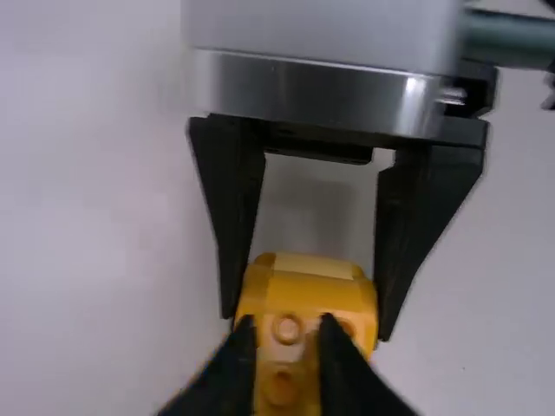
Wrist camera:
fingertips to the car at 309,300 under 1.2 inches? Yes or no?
Yes.
